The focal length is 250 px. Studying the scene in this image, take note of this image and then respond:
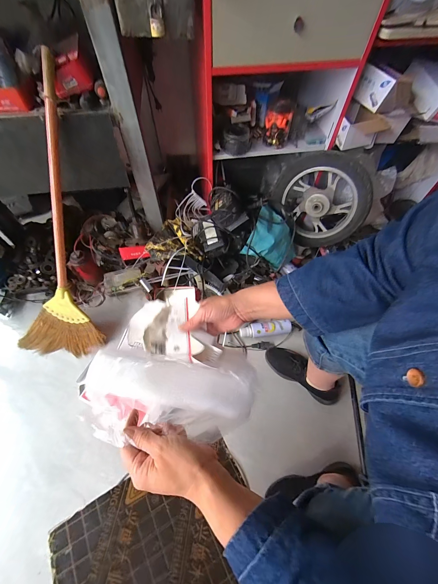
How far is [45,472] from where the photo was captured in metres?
0.701

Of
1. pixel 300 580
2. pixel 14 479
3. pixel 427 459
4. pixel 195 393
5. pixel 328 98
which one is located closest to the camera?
pixel 427 459

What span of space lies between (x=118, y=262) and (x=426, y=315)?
1.015 meters

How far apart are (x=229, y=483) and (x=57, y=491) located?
0.697 metres

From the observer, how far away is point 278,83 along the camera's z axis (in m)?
0.810

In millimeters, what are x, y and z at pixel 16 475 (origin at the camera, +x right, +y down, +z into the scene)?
(-576, 519, 696)

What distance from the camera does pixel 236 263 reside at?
985 millimetres

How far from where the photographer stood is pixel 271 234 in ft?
2.949

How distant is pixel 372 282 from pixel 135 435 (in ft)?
1.211

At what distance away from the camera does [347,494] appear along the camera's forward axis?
0.345 meters

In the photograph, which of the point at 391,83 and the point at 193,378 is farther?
the point at 391,83

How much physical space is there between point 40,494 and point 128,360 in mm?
672

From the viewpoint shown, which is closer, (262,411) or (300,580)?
(300,580)

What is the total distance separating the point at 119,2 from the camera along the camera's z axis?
0.497 m

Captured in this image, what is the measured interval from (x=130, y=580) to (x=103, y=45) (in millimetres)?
1038

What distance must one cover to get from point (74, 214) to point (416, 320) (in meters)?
1.366

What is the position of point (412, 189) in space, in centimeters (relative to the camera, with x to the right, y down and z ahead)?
(92.4, -48.9, 117.3)

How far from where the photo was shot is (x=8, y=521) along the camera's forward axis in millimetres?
645

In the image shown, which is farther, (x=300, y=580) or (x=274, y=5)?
(x=274, y=5)

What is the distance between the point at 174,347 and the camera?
41.4cm

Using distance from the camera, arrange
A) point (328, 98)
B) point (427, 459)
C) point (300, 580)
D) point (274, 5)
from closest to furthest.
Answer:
point (427, 459), point (300, 580), point (274, 5), point (328, 98)

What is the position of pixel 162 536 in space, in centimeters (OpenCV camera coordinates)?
(-9.7, 42.1, 42.2)

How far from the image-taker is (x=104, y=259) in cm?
102.6
